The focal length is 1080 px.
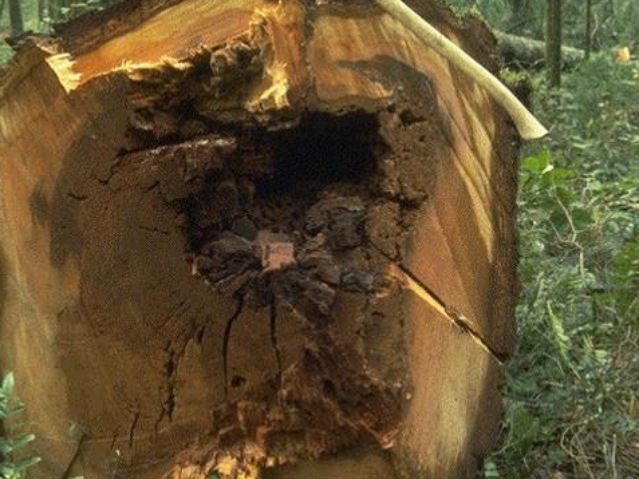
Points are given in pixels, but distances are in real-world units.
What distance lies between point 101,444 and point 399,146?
44.7 inches

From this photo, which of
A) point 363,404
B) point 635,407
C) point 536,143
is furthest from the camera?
point 536,143

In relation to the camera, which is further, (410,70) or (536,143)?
(536,143)

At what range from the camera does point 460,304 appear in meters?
2.84

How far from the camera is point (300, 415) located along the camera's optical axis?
273 cm

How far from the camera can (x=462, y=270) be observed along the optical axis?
286cm

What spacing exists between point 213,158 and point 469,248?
734 millimetres

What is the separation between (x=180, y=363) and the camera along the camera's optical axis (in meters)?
2.80

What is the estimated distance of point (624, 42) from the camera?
13.4 meters

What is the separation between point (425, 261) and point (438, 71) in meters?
0.55

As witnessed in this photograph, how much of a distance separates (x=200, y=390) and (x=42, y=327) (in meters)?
0.47

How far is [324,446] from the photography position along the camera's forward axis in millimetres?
2731

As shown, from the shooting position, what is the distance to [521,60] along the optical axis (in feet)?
36.5

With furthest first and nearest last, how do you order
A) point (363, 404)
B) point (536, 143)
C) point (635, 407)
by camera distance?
point (536, 143) → point (635, 407) → point (363, 404)

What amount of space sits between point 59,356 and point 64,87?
72cm

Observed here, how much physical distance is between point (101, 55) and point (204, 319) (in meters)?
0.74

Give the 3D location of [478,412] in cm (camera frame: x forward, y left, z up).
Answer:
(289, -43, -46)

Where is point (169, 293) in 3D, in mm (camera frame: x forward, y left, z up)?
(2757, 383, -138)

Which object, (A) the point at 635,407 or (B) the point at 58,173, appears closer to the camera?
(B) the point at 58,173

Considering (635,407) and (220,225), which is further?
(635,407)

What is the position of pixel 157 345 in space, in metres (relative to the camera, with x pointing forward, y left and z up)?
(2.80, 0.42, -0.28)

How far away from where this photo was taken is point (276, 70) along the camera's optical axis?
2.74 m

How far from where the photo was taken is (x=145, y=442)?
2.88 m
